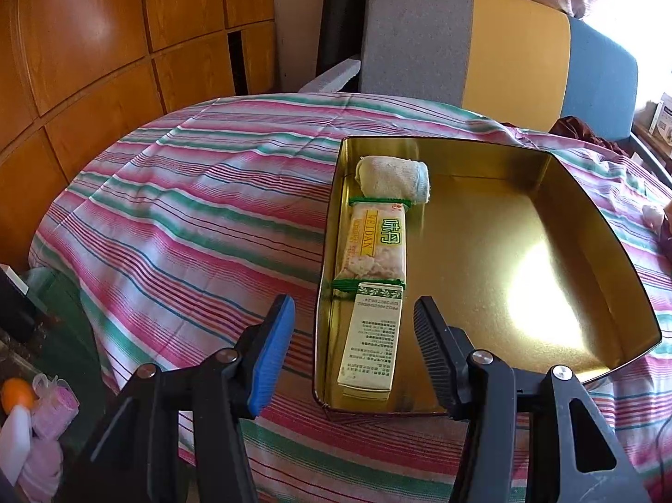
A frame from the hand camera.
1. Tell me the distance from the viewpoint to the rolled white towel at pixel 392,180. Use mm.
273 mm
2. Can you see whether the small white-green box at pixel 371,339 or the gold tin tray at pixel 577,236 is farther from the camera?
The gold tin tray
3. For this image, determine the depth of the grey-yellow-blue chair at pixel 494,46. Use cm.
74 cm
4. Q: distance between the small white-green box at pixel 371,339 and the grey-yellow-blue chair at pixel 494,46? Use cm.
101 cm
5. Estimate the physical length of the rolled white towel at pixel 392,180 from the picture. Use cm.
8 cm
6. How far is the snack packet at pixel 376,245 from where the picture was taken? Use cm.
23 cm
